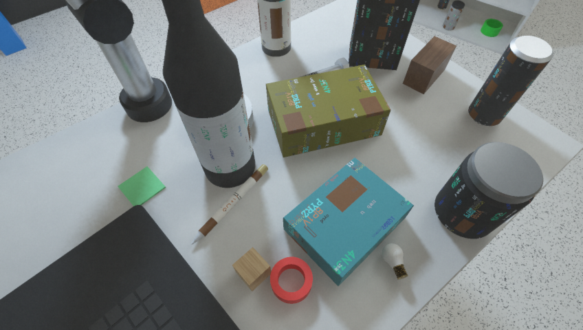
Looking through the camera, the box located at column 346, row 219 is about 15.9 inches away.
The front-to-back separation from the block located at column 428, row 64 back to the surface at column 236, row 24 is 53.0 inches.
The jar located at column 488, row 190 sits 13.6 inches from the camera.
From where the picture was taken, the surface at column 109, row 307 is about 14.8 inches away.
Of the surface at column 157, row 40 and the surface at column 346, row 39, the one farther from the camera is the surface at column 157, row 40.
